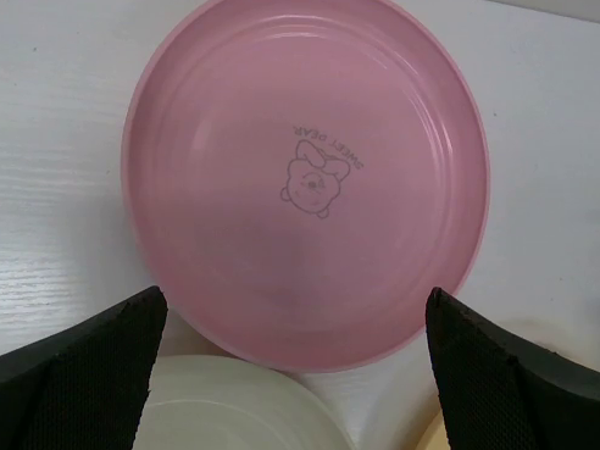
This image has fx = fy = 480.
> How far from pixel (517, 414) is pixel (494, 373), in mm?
11
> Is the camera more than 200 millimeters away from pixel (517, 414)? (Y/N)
N
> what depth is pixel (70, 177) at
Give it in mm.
227
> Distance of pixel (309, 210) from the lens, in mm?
266
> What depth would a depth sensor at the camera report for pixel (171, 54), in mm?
232
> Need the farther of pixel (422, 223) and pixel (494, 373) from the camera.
pixel (422, 223)
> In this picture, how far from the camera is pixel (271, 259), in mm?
259
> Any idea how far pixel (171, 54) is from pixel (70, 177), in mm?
75
